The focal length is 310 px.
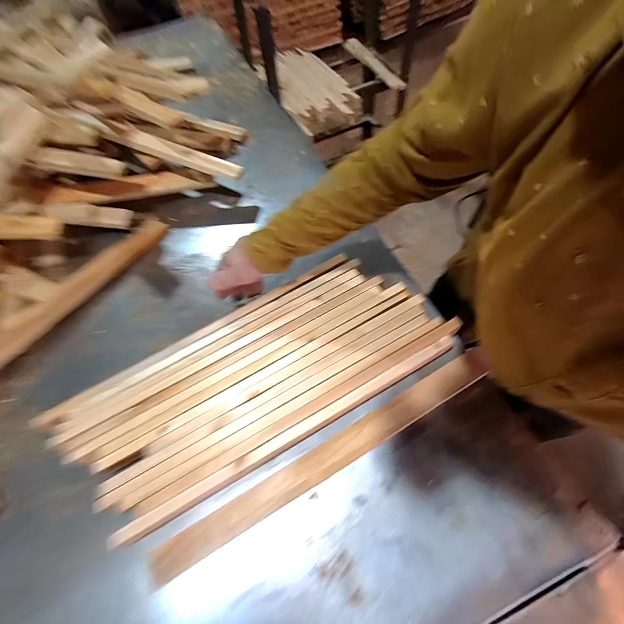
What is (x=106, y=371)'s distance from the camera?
51.9 cm

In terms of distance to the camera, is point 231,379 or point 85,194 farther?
point 85,194

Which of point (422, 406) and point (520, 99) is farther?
point (422, 406)

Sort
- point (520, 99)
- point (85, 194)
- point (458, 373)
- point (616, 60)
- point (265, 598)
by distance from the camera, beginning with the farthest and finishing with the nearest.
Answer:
point (85, 194), point (458, 373), point (265, 598), point (520, 99), point (616, 60)

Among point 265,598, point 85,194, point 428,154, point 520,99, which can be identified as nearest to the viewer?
point 520,99

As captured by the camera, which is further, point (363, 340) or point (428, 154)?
point (363, 340)

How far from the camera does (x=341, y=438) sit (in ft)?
1.365

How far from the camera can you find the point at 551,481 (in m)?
0.392

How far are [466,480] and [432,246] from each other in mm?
1213

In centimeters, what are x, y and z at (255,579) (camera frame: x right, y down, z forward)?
(-6.6, 30.8, 36.0)

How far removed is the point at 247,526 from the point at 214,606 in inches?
3.15

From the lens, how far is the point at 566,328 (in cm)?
19.5

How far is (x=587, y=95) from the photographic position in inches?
5.78

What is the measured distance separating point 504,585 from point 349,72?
2.454 m

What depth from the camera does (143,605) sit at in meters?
0.355

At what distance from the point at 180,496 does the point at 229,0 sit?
283.9cm

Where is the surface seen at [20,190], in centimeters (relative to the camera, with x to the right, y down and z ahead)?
(-58.0, -24.2, 62.0)

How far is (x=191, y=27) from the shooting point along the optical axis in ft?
4.188

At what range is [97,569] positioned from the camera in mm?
371

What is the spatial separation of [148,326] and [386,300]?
41.4cm

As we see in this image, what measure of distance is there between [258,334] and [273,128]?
621 mm

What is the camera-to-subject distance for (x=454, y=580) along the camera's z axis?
1.155 feet

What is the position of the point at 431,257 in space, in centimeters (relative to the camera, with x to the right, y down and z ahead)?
(54.7, -25.1, 143.1)
